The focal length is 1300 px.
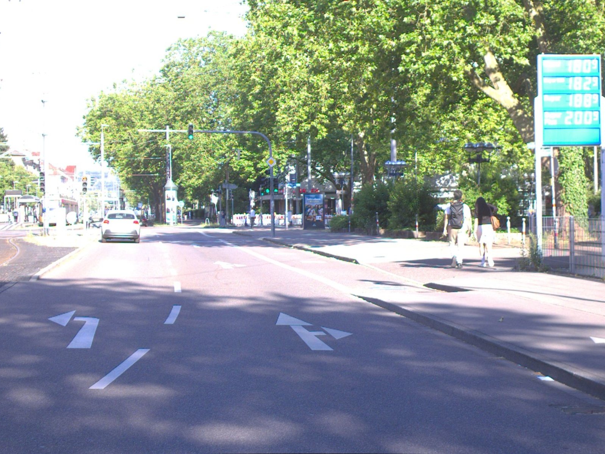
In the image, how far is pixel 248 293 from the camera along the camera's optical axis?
2072 cm

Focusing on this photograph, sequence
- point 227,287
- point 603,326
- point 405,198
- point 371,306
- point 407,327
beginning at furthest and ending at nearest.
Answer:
point 405,198
point 227,287
point 371,306
point 407,327
point 603,326

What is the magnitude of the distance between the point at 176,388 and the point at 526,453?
3427mm

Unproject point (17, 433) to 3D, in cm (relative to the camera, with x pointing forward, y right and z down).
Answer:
(818, -180, 129)

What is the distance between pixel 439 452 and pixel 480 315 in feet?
27.2

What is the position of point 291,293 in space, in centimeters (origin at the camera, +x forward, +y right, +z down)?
(2088, -18, 106)

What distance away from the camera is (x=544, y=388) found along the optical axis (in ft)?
35.4

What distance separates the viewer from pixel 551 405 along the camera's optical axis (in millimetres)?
10000

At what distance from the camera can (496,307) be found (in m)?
17.1

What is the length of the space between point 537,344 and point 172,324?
461 cm

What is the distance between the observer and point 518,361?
12.6m

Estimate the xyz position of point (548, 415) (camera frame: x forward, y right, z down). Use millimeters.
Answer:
(9434, 1792, 1361)

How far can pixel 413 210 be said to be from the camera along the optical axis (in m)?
57.0

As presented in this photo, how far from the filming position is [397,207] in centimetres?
6329

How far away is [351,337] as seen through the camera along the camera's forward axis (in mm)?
14517

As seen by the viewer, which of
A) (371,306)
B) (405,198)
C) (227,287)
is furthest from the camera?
(405,198)

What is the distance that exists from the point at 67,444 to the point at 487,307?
32.6 feet

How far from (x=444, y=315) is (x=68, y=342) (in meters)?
5.24

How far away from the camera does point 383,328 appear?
51.4 feet

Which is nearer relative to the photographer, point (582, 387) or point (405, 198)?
point (582, 387)

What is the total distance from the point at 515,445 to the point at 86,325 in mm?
8019

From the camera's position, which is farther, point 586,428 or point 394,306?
point 394,306

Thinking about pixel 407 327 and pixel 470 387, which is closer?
pixel 470 387
